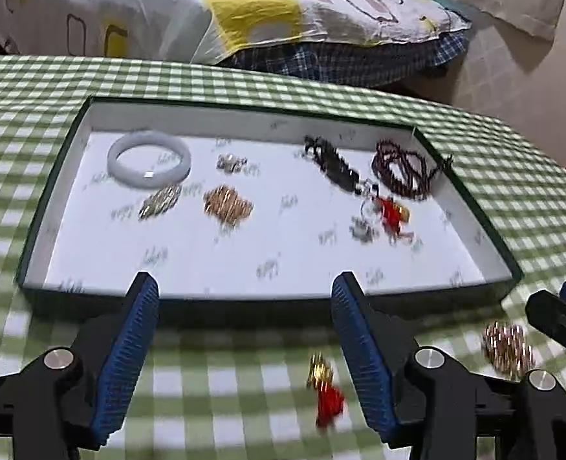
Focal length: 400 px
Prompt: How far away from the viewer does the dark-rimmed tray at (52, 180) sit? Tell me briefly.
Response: Depth: 23.1cm.

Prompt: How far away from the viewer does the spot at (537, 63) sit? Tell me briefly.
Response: Depth: 137.8cm.

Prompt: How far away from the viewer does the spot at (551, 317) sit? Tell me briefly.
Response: Depth: 15.9cm.

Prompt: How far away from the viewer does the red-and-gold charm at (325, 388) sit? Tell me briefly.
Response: Depth: 20.5cm.

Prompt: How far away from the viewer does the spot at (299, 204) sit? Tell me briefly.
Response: Depth: 32.2cm.

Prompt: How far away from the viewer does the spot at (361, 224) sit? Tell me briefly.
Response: Depth: 31.9cm.

